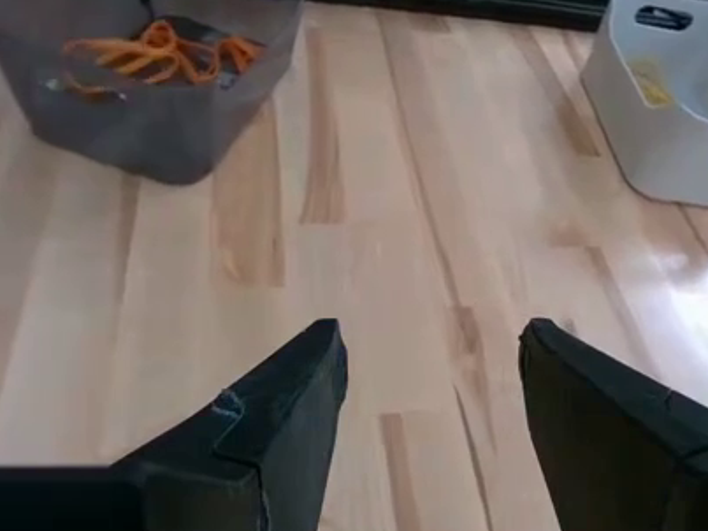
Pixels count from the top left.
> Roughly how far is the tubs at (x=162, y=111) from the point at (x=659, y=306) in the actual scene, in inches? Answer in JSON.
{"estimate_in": 13.1}
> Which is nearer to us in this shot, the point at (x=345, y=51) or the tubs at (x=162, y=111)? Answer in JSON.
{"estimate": "tubs at (x=162, y=111)"}
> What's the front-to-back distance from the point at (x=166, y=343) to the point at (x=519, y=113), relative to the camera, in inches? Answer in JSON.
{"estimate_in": 7.0}
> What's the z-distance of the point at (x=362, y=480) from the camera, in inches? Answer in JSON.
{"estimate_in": 10.7}
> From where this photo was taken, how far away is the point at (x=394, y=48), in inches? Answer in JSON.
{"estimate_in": 20.1}
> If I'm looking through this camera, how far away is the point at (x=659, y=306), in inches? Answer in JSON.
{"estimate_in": 14.5}
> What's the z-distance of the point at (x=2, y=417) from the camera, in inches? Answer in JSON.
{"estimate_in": 10.5}
